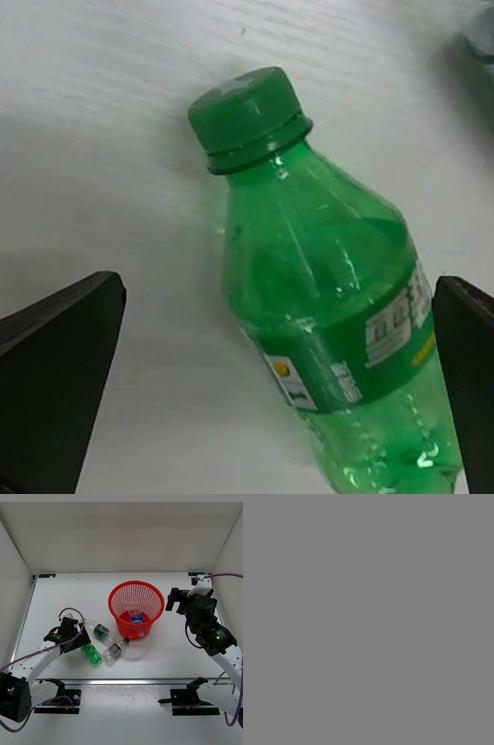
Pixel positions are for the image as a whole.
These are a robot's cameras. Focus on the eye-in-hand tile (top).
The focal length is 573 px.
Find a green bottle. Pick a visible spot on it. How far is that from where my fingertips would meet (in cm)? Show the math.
Where the fingertips would meet: at (274, 288), depth ≈ 14.9 cm
Green bottle: at (329, 307), depth ≈ 15.2 cm
Forward = object depth − fingertip depth = 15.2 − 14.9 = 0.3 cm
Right of the fingertips ≈ 1.4 cm
Down from the fingertips ≈ 0.6 cm
Total distance = √(forward² + right² + down²) = √(0.3² + 1.4² + 0.6²) = 1.6 cm
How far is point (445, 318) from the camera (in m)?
0.138
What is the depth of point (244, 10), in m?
0.176
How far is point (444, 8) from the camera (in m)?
0.192
